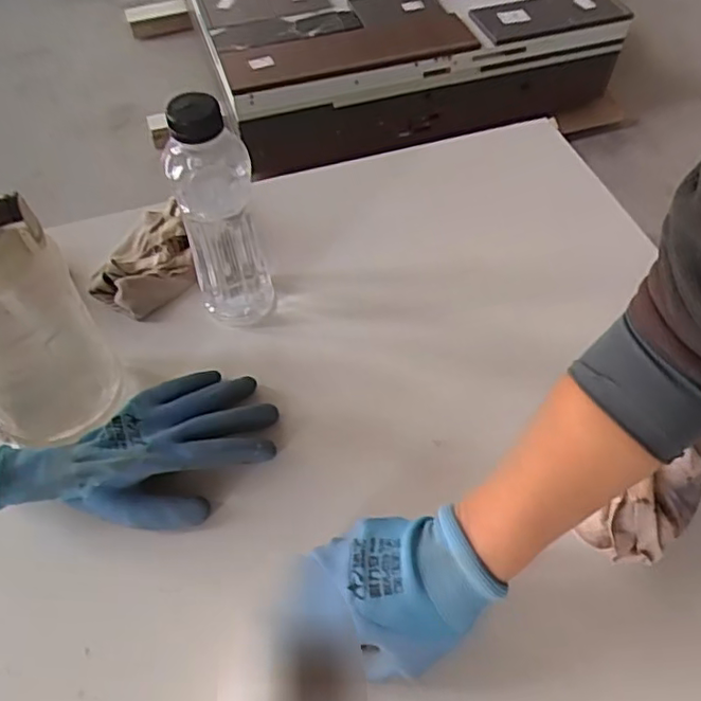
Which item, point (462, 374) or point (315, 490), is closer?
point (315, 490)

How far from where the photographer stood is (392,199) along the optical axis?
74.4 cm

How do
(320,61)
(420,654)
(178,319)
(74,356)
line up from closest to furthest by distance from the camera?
1. (420,654)
2. (74,356)
3. (178,319)
4. (320,61)

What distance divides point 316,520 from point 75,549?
0.611 ft

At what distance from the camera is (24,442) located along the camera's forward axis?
1.780 feet

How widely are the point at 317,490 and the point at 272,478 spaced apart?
0.129 feet

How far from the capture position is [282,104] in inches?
74.62

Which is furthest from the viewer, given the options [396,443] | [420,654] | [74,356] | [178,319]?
[178,319]

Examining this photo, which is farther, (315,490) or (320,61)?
(320,61)

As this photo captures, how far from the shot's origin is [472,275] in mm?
677

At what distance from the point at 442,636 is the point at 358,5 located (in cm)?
219.1

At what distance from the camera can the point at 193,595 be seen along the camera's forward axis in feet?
1.58

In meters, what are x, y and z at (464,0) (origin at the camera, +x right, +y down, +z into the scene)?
(0.376, -1.157, 2.140)

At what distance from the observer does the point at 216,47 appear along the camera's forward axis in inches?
76.41

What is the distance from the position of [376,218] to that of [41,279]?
380mm

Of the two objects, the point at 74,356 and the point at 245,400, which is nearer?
the point at 74,356

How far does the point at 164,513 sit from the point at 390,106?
68.17 inches

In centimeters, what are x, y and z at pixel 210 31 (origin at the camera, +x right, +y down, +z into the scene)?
(-42.5, -96.8, 196.3)

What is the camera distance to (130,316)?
0.64 m

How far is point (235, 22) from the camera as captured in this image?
201.1 centimetres

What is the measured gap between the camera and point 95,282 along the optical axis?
65.3 cm

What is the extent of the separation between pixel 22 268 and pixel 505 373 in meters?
0.41

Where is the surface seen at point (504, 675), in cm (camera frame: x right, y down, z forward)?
(10.7, 22.4, 44.8)
